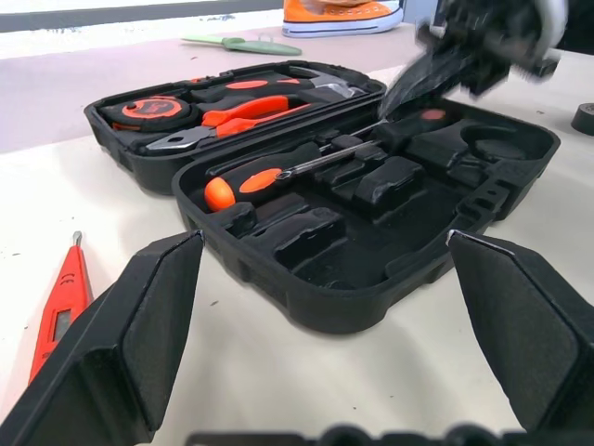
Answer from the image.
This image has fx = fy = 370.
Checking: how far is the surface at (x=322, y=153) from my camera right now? 0.239 m
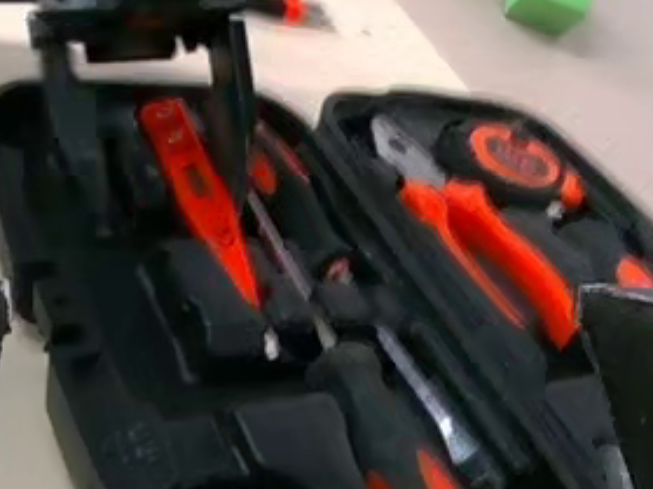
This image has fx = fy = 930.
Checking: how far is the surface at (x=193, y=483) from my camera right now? 0.245 m
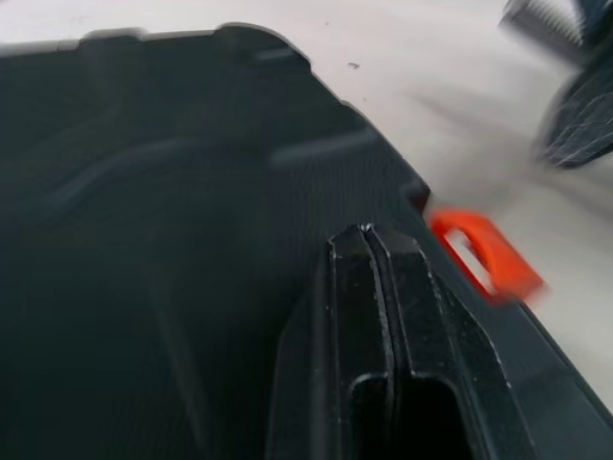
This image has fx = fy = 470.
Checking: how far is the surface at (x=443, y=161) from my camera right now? 0.258 m
